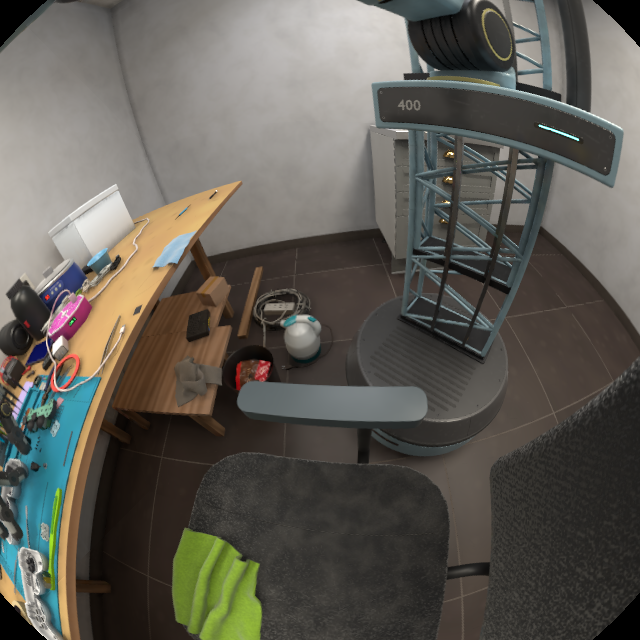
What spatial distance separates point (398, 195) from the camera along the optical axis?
1.111 metres

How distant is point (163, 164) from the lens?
134.0cm

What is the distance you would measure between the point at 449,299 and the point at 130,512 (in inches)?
66.57

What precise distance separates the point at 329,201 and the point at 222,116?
970mm

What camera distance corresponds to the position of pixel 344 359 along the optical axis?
1.154m

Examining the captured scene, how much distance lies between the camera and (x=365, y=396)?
327mm

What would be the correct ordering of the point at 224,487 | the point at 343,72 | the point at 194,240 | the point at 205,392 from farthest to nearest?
the point at 343,72 → the point at 205,392 → the point at 194,240 → the point at 224,487

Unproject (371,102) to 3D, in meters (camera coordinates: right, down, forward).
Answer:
(0.322, -1.359, 1.150)

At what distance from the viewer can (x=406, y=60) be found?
0.905 metres

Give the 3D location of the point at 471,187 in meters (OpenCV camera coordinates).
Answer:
(0.799, -0.698, 1.042)

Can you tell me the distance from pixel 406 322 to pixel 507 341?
69.6cm

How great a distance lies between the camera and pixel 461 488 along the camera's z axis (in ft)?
2.190

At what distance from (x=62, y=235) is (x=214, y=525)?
1086mm

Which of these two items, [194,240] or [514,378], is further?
[514,378]

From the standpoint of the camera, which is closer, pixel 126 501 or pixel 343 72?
pixel 126 501

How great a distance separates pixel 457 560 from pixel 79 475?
1.029 m

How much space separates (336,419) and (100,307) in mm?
566

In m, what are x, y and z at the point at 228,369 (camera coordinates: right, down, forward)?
(-0.359, 0.194, 0.939)

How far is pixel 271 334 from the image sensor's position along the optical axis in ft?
4.364

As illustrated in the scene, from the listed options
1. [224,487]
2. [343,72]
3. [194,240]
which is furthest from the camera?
[343,72]

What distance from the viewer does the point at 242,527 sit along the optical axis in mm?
348

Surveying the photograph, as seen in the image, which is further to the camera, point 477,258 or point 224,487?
point 477,258

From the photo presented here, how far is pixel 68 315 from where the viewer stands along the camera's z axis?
1.218 feet
